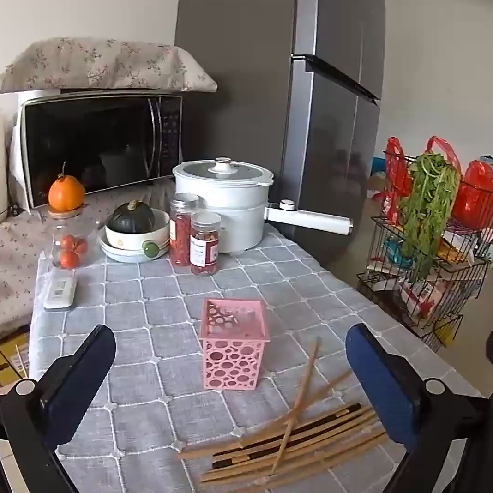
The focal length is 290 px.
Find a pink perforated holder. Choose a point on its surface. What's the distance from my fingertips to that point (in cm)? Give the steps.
Where the fingertips would meet: pixel (231, 323), depth ≈ 13.1 cm
Pink perforated holder: pixel (231, 361), depth ≈ 31.4 cm
Ahead = object depth - fingertip depth = 31.4 - 13.1 = 18.3 cm
Right of the fingertips ≈ -0.1 cm
Down from the fingertips ≈ 9.5 cm
Straight-line distance = sqrt(ahead^2 + right^2 + down^2) = sqrt(18.3^2 + (-0.1)^2 + 9.5^2) = 20.6 cm
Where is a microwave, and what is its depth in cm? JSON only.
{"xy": [115, 138], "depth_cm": 63.5}
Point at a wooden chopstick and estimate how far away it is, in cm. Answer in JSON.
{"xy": [315, 346], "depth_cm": 41.3}
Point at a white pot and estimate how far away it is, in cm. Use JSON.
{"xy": [233, 189], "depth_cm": 57.5}
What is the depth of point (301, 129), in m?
0.714
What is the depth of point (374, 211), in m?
2.123
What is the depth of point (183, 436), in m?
0.272
